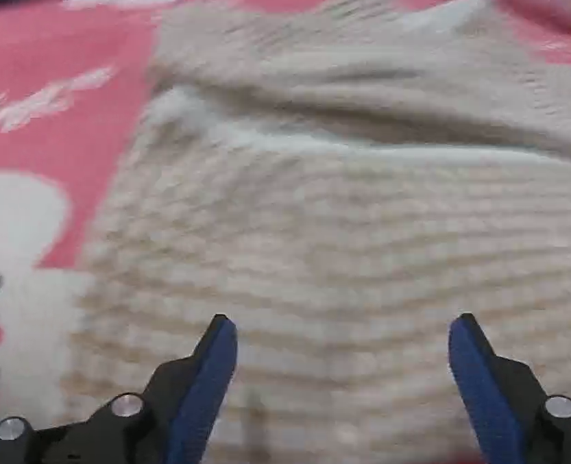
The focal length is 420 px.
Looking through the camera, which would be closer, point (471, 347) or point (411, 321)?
point (471, 347)

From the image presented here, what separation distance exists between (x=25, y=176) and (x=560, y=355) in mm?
297

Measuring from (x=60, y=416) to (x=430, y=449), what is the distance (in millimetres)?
140

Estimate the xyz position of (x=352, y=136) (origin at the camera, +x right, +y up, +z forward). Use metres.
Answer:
(0.040, 0.057, 0.246)

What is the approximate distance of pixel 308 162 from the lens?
0.22 meters

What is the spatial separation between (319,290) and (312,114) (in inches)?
4.88

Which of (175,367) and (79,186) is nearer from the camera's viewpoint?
(175,367)

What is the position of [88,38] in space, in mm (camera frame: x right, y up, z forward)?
(-205, 192, 362)

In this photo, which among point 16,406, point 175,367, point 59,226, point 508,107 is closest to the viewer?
point 175,367

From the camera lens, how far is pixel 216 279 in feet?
0.57

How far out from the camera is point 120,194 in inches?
7.41

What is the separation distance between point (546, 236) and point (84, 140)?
28.0 cm

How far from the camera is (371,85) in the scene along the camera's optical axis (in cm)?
26.8

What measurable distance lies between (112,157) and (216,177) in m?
0.08

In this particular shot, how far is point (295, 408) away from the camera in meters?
0.14

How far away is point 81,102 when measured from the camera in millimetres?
275

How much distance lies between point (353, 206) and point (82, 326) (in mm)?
135

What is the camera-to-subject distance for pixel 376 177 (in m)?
0.21

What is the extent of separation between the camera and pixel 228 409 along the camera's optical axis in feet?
0.45

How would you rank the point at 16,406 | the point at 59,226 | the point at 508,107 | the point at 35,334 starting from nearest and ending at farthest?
the point at 16,406 < the point at 35,334 < the point at 59,226 < the point at 508,107

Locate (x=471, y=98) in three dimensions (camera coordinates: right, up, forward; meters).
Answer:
(0.138, 0.101, 0.284)

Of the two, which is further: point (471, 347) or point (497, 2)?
point (497, 2)

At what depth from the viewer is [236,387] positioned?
143 mm
